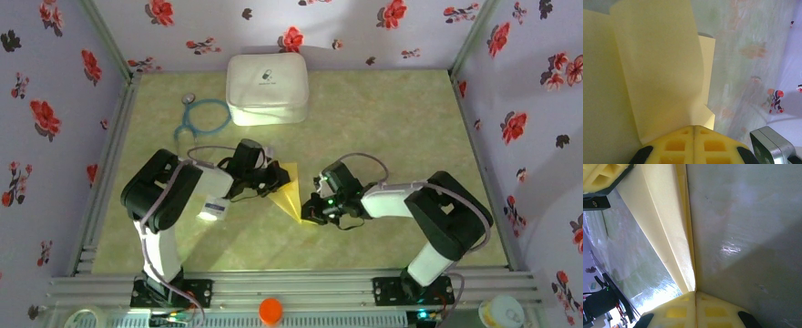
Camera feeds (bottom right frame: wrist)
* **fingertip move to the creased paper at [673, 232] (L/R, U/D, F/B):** left 0.6 inches; up 1.7 inches; forward 0.5 inches
